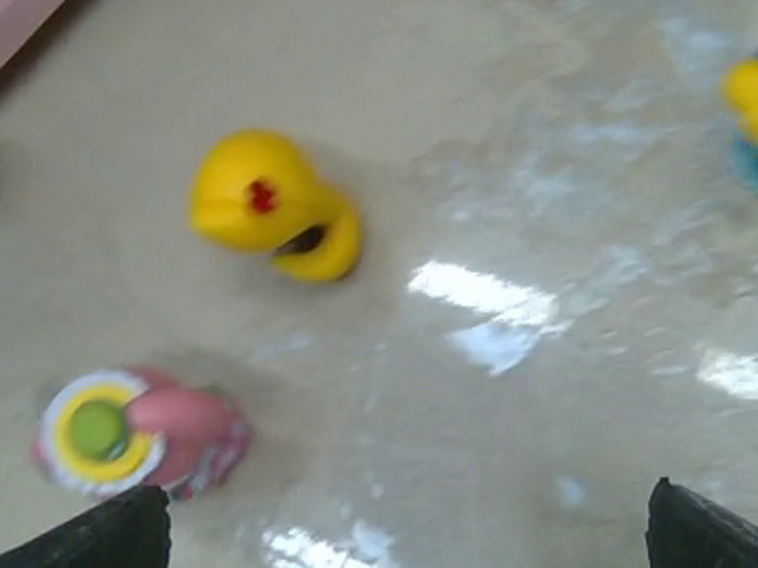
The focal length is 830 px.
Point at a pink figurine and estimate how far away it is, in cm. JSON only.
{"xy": [125, 427], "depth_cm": 21.7}
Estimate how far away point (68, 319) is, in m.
0.30
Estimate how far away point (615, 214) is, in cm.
23.5
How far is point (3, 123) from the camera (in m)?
0.32
